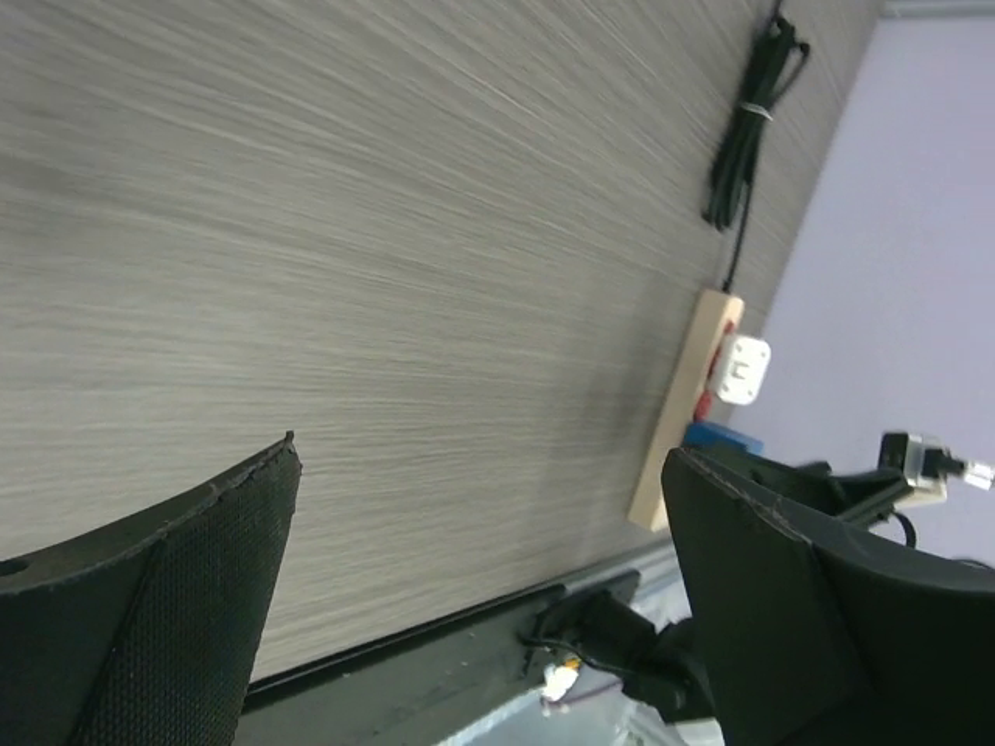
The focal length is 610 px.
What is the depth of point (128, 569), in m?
0.076
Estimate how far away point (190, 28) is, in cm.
20.3
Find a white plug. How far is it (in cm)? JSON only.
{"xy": [737, 373], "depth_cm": 58.3}
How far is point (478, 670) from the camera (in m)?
0.499
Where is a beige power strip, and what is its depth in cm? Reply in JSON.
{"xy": [720, 310], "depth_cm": 58.4}
